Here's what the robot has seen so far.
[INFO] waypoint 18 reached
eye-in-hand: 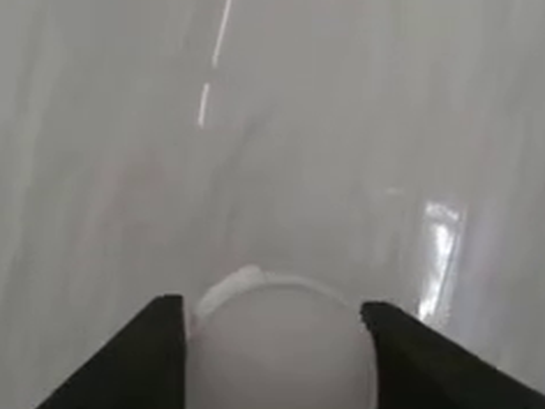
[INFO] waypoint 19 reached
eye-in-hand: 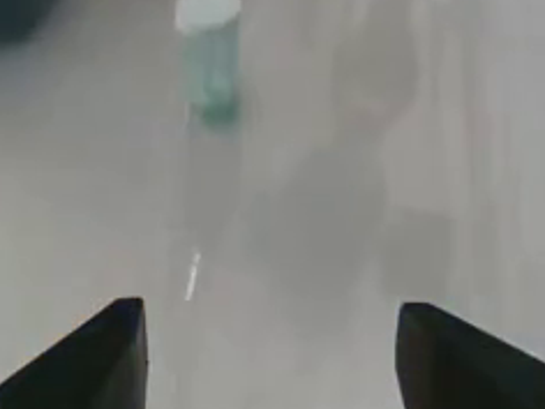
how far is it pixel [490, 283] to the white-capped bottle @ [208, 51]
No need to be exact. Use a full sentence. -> From pixel [490, 283] to the white-capped bottle @ [208, 51] it is 145mm.
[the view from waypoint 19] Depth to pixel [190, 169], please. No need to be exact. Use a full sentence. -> Pixel [190, 169] has a depth from the camera of 327mm.
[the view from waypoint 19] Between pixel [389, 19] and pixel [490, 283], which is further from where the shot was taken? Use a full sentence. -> Comparing pixel [490, 283] with pixel [389, 19], the object at greater depth is pixel [389, 19].
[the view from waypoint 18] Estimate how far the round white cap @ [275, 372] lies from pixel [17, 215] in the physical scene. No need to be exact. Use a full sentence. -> Measured point to point, pixel [17, 215] and the round white cap @ [275, 372] are 90mm apart.
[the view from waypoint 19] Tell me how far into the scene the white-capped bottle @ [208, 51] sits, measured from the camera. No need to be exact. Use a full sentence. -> The camera depth at the white-capped bottle @ [208, 51] is 303mm.
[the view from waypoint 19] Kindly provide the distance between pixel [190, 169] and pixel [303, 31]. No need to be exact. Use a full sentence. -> The straight-line distance between pixel [190, 169] and pixel [303, 31] is 98mm.
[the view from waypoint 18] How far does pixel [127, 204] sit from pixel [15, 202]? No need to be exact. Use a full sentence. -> The distance separating pixel [15, 202] and pixel [127, 204] is roughly 25mm.
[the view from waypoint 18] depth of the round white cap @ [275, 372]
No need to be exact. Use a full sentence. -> The range from the camera to the round white cap @ [275, 372] is 91mm.
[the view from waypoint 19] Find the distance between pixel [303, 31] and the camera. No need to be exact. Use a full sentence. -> The range from the camera to pixel [303, 31] is 372mm.
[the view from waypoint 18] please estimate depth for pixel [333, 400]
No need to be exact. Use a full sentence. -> The camera's distance to pixel [333, 400] comes out to 92mm.
